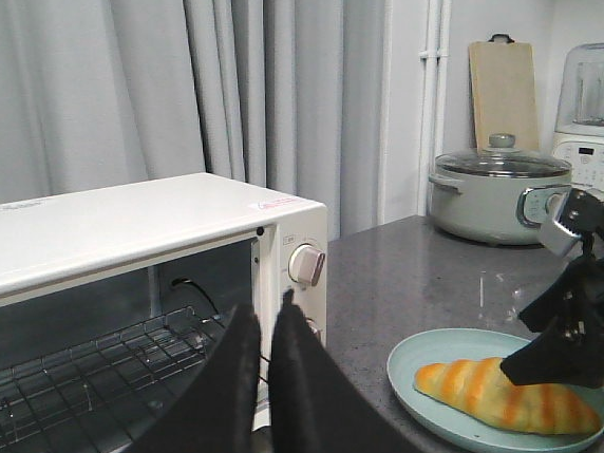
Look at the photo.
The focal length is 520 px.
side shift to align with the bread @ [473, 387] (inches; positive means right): 7.6
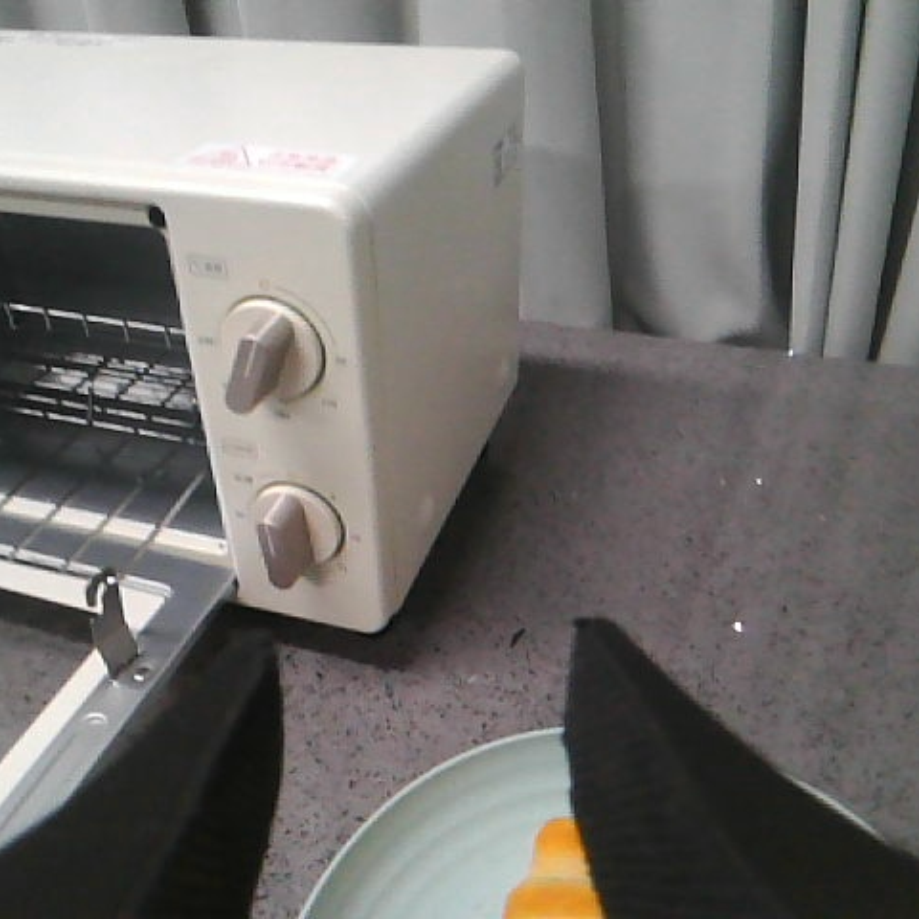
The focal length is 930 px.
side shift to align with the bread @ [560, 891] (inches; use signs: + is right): 1.5
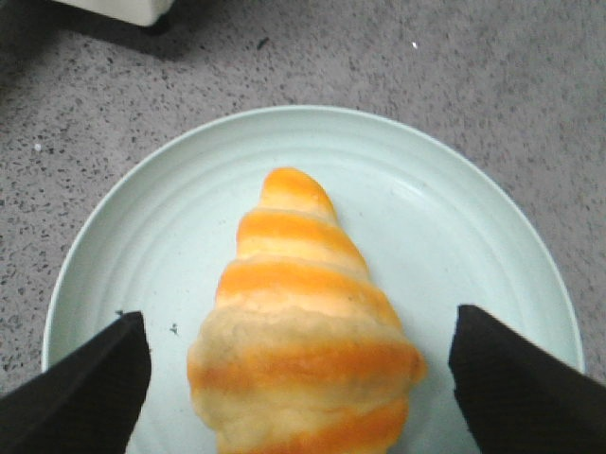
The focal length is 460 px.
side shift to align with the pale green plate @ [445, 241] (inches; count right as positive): 2.6
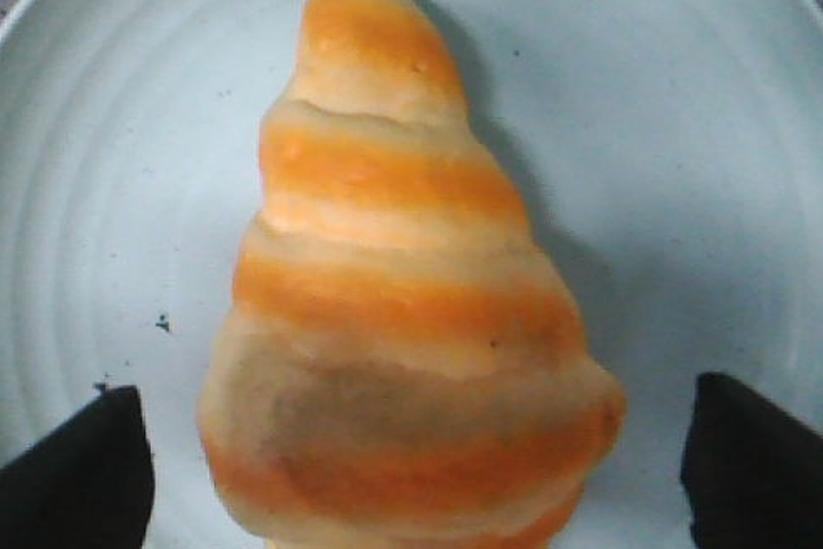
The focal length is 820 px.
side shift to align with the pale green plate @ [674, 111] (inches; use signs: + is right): 2.3
